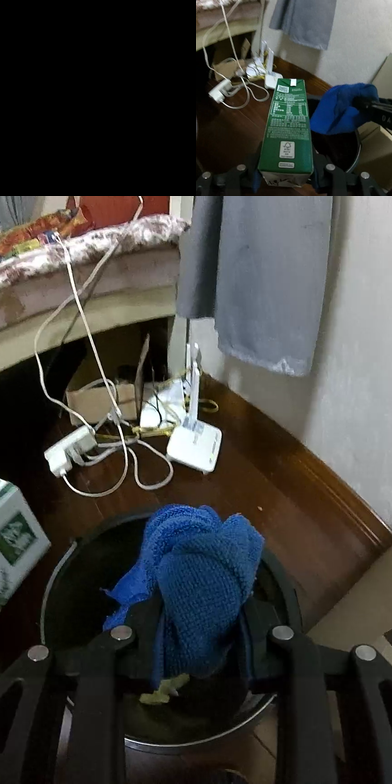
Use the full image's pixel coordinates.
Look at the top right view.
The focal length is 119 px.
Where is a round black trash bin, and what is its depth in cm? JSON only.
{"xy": [356, 157], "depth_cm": 24.2}
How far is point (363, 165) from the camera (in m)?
0.364
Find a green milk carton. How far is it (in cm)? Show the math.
Pixel: (289, 126)
Opposite edges: (265, 132), (310, 132)
Span in the image = 310 − 265 = 45 px
True span ≈ 3.9 cm
Distance from the camera = focal length × true span / span in the image = 119 × 3.9 / 45 = 10.3 cm
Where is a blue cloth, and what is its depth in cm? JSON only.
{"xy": [341, 110], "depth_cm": 19.6}
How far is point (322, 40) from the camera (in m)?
0.384
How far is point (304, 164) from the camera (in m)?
0.078
